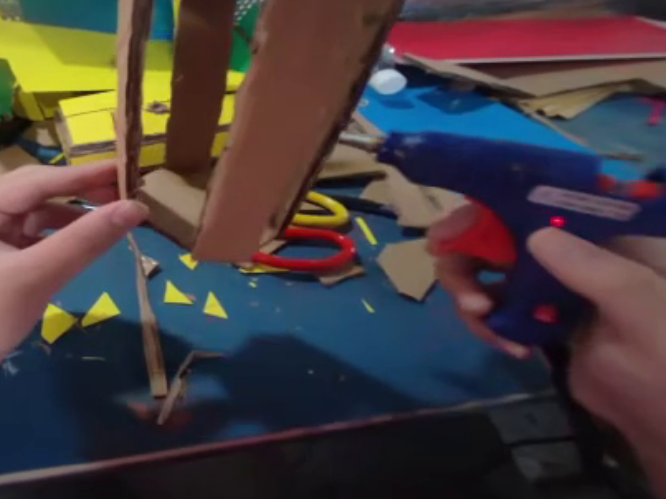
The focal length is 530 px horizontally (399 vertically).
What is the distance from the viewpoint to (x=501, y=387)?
35.5 centimetres

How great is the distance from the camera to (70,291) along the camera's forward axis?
1.034 ft

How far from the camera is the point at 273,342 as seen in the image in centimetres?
32.8

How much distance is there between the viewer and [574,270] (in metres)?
0.224

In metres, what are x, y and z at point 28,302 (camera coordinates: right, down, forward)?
(-0.118, 0.033, 0.196)

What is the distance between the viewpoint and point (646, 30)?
73.9cm

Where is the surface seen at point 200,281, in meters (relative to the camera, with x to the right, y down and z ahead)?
(-0.081, 0.030, 0.347)

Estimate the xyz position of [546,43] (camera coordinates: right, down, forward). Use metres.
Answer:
(0.215, -0.297, 0.675)

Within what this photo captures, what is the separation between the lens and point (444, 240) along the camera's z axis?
248mm

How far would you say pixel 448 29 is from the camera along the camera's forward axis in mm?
665

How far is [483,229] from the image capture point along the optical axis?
24.0 centimetres

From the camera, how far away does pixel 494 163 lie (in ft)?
0.688
